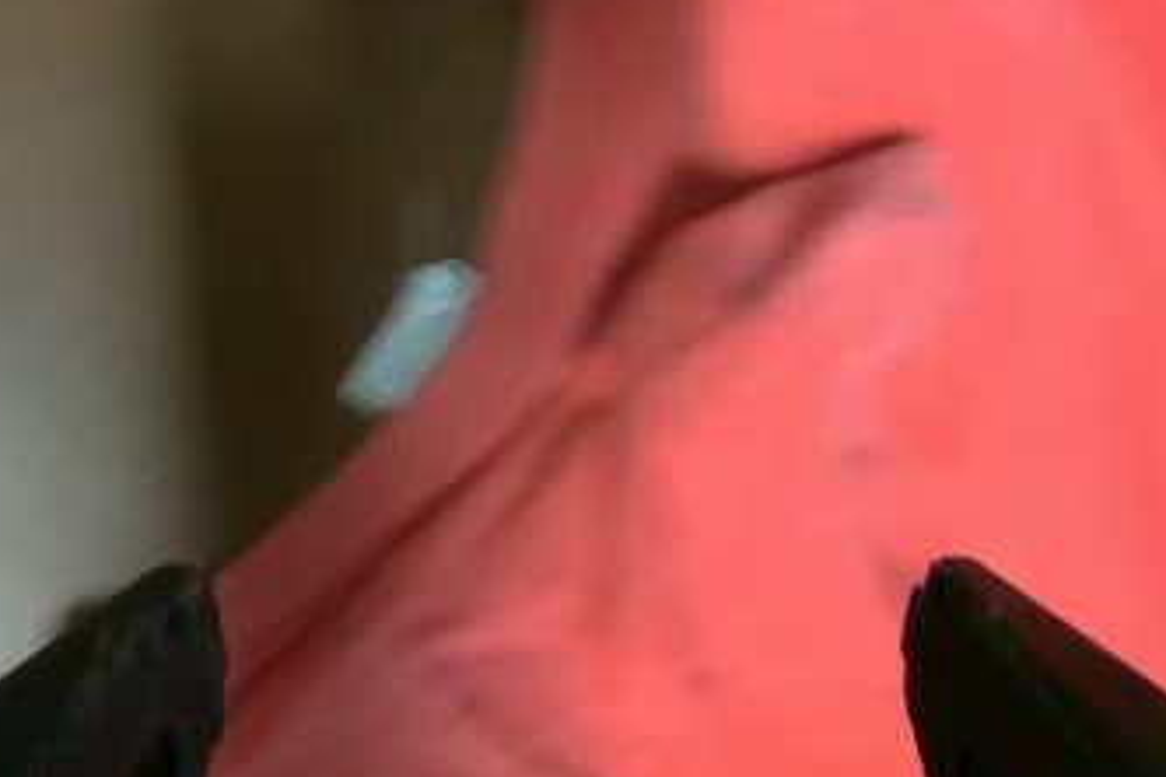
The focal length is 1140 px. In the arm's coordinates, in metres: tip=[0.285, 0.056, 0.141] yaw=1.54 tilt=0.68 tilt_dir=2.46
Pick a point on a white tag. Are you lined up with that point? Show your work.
White tag: pixel (432, 302)
Going straight down, the gripper lands at: (233, 425)
Offset right in the picture ~ 0.042 m
Offset up in the picture ~ 0.025 m
Picture right, in the arm's axes = (cos(yaw), sin(yaw)) = (cos(1.54), sin(1.54)) = (0.031, 1.000)
Picture up, in the arm's axes = (-sin(yaw), cos(yaw)) = (-1.000, 0.031)
Move = offset right * picture right + offset up * picture up = 0.042 * (0.031, 1.000) + 0.025 * (-1.000, 0.031) = (-0.024, 0.043) m
Target = tip + move = (0.285, 0.056) + (-0.024, 0.043) = (0.261, 0.099) m
Distance to move = sqrt((-0.024)**2 + 0.043**2) = 0.049 m
Lined up (within 0.02 m)? 0.049 >= 0.02, so no
